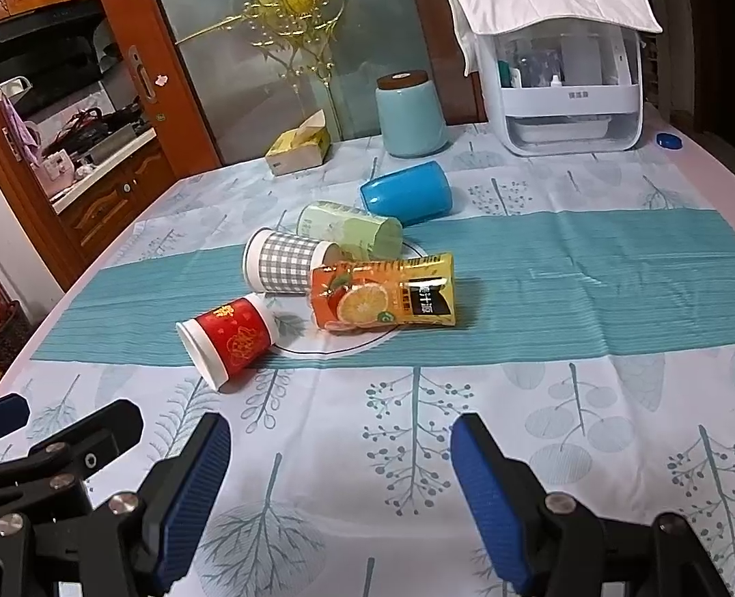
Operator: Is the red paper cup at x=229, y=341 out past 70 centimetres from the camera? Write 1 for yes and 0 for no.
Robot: 0
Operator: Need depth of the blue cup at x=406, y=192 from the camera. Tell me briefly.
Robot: Around 49 centimetres.
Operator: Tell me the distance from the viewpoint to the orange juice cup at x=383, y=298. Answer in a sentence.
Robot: The depth is 35 centimetres.
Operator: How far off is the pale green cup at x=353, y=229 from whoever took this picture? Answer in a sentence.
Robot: That's 43 centimetres.
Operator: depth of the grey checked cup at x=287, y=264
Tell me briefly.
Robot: About 41 centimetres from the camera.
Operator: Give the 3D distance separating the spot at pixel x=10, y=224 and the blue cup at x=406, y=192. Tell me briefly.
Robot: 155 centimetres or so.
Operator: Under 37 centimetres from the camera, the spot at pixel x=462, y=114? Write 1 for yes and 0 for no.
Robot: 0
